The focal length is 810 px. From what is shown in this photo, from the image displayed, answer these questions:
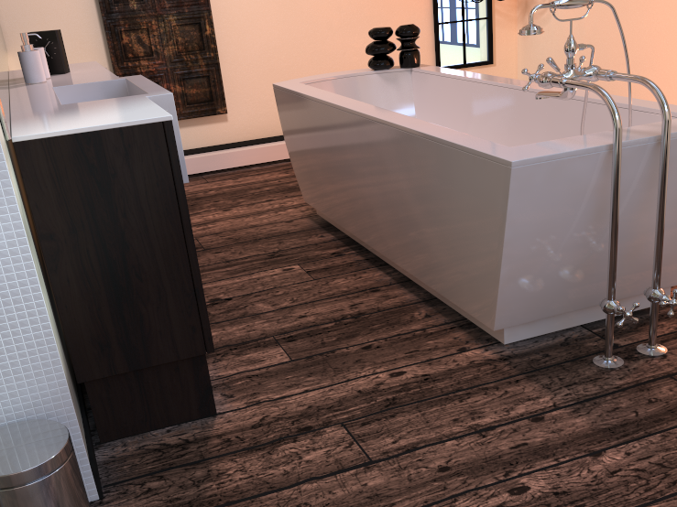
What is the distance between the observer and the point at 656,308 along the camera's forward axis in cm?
236

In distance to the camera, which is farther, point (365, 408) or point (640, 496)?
point (365, 408)

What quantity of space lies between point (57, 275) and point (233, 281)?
1328 millimetres

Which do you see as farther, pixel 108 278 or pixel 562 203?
pixel 562 203

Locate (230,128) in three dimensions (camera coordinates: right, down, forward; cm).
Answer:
(-70, -81, 529)

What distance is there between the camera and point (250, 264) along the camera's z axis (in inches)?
135

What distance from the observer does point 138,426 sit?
2217 mm

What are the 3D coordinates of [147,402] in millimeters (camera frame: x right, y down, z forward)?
(-520, 404, 2198)

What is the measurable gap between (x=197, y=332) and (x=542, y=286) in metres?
1.00

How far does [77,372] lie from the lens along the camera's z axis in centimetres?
208

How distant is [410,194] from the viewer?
8.82ft

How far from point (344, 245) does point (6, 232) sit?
6.71 feet

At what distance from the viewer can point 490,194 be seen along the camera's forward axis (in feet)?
7.18

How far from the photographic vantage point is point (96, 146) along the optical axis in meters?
1.90

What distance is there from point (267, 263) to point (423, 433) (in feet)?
4.91

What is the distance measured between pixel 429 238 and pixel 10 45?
126 inches

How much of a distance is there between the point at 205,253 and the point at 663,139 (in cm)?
209

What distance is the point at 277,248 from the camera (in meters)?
3.62

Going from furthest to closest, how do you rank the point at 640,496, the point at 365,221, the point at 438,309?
the point at 365,221 > the point at 438,309 > the point at 640,496

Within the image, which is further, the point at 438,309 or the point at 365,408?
the point at 438,309

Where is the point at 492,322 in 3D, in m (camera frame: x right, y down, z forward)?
(0.46, 0.21, 2.42)

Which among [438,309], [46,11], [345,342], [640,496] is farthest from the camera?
[46,11]

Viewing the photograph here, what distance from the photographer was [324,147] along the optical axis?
11.2ft
